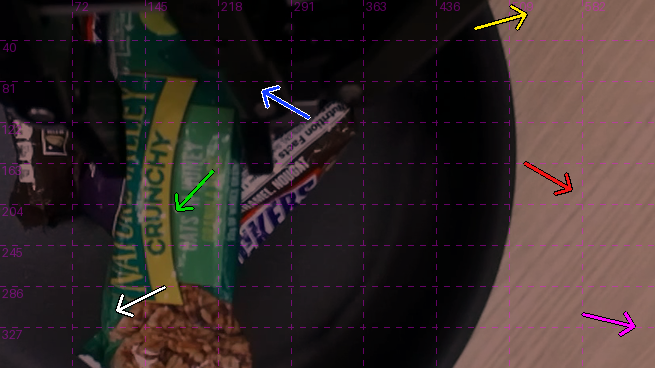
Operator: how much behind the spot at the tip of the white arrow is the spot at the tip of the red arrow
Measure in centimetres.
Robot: Roughly 10.7 centimetres
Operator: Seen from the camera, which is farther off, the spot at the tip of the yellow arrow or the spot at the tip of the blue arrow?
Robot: The spot at the tip of the yellow arrow
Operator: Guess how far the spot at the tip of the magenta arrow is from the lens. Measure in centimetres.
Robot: Roughly 27.4 centimetres
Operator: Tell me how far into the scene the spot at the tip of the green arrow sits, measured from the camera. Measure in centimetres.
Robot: Roughly 15.6 centimetres
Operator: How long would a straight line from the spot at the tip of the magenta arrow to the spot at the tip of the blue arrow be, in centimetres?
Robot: Roughly 23.3 centimetres
